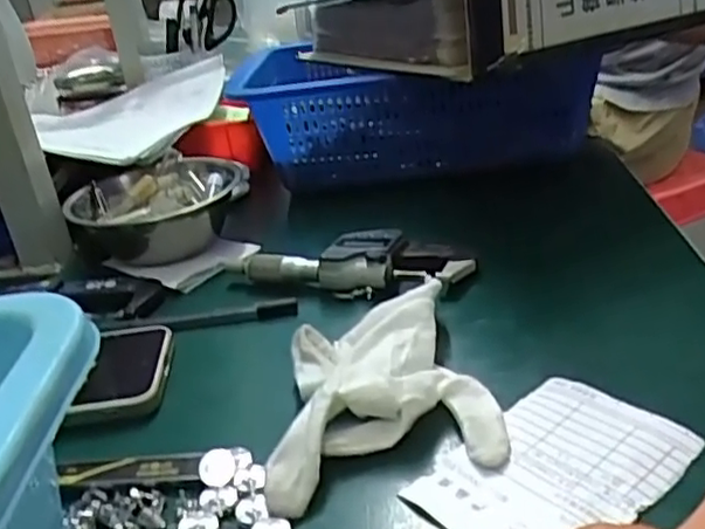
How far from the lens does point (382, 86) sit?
573mm

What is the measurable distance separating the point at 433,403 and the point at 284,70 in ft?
1.53

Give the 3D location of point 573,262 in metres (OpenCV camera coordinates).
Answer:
(0.144, -0.001, 0.482)

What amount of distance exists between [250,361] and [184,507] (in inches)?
4.66

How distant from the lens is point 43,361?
0.764ft

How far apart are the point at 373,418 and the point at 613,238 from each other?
0.862ft

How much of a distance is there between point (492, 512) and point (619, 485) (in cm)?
5.0

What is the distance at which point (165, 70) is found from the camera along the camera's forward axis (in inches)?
31.47

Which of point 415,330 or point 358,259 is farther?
point 358,259

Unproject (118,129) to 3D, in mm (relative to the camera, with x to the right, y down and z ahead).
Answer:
(-245, -141, 773)

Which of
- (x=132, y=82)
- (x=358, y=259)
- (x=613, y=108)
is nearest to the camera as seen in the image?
(x=358, y=259)

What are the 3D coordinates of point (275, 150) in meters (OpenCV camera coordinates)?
(-0.063, -0.094, 0.606)

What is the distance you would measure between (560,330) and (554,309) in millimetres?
26

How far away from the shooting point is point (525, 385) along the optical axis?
1.166 feet

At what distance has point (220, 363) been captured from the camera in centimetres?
41.6

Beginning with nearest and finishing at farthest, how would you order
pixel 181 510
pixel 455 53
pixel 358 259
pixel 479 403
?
pixel 181 510
pixel 479 403
pixel 358 259
pixel 455 53

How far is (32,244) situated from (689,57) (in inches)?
49.00

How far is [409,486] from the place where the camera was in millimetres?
302

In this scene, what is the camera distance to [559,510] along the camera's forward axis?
28.0 cm

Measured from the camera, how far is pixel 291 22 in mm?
807

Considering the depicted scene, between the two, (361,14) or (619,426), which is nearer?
(619,426)

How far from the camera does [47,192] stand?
1.814 ft

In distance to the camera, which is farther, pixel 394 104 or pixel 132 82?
pixel 132 82
